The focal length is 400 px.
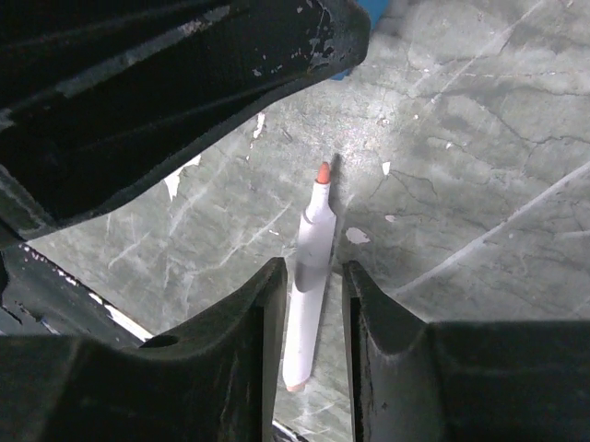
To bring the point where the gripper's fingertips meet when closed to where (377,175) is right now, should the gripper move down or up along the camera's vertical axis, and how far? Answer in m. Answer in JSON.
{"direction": "up", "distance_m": 0.033}

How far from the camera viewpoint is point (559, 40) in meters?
0.090

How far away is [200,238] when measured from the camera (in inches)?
7.36

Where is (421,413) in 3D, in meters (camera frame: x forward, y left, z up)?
(0.039, -0.013, -0.019)

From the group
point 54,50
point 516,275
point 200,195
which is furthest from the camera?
point 200,195

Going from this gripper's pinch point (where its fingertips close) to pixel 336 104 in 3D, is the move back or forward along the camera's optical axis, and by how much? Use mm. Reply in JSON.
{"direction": "back", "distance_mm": 23}

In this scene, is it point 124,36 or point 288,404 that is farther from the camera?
point 288,404

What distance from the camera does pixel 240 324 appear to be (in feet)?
0.285

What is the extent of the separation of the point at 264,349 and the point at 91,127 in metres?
0.063

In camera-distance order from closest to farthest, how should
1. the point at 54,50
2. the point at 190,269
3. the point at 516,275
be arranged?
the point at 54,50, the point at 516,275, the point at 190,269

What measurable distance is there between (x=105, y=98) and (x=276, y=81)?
0.116 ft

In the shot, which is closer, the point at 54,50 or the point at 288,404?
the point at 54,50

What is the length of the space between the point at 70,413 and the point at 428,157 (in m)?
0.109

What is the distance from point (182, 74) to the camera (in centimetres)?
7.8

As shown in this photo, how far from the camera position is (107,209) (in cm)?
8.0

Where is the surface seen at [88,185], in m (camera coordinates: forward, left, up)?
(0.078, 0.038, 0.007)

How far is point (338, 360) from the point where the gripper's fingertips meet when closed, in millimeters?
53

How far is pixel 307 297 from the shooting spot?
6.38 inches

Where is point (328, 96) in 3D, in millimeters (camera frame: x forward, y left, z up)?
(126, -11, 40)

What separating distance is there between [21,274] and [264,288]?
0.864ft

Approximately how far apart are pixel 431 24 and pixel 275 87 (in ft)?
0.156

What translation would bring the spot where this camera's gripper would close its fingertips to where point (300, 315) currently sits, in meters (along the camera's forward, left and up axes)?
(0.018, 0.005, -0.021)

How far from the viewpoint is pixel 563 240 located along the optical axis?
10.8 cm

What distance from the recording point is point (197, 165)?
0.552ft

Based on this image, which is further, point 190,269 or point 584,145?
point 190,269

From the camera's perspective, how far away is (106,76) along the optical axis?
0.223ft

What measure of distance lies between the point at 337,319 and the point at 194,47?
0.122 m
